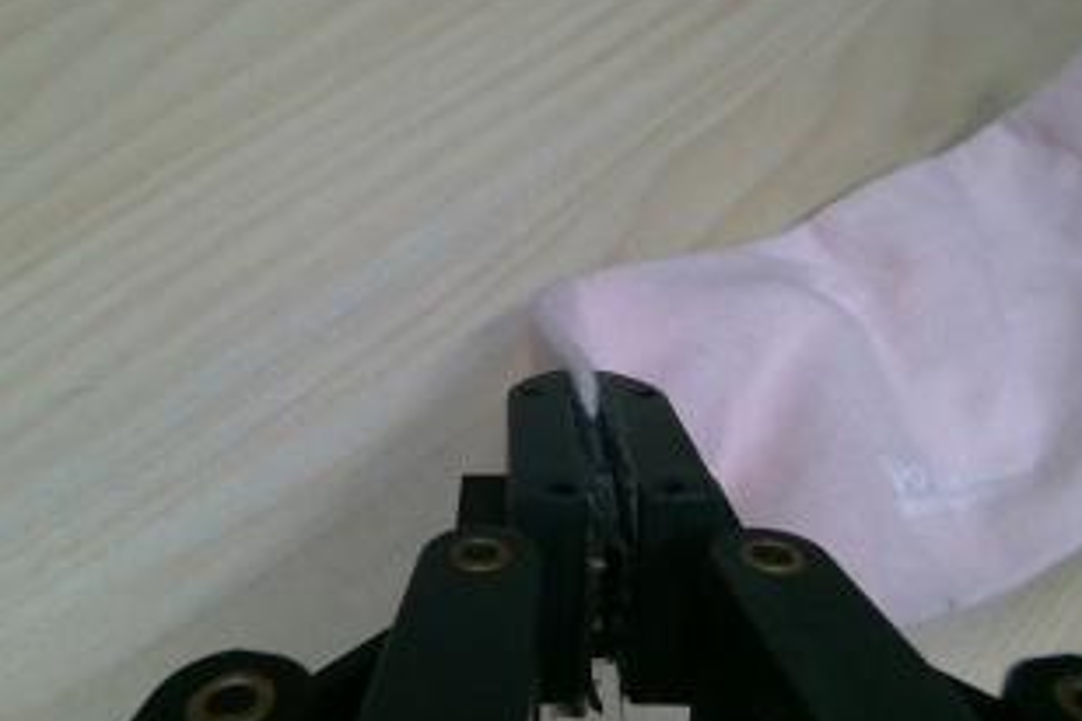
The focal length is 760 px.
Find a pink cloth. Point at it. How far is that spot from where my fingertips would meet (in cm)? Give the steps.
Where the fingertips would meet: pixel (583, 442), depth ≈ 11.2 cm
Pink cloth: pixel (954, 369), depth ≈ 14.2 cm
Forward = object depth - fingertip depth = 14.2 - 11.2 = 3.0 cm
Right of the fingertips ≈ 7.3 cm
Down from the fingertips ≈ -1.2 cm
Total distance = sqrt(forward^2 + right^2 + down^2) = sqrt(3.0^2 + 7.3^2 + (-1.2)^2) = 8.0 cm
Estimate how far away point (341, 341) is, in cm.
13.7
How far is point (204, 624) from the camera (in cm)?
11.5
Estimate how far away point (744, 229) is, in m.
0.160
